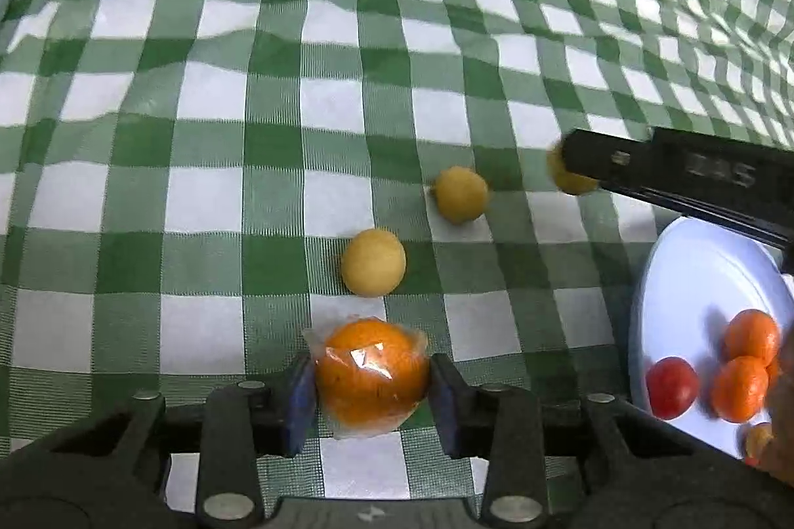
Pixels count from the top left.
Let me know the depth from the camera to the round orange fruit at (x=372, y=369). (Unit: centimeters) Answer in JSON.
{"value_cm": 13.0}
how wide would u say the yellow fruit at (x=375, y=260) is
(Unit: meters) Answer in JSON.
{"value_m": 0.026}
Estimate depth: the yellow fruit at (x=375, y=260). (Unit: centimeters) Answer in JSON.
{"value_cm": 19.4}
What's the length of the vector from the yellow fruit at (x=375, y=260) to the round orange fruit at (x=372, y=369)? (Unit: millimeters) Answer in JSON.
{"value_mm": 70}
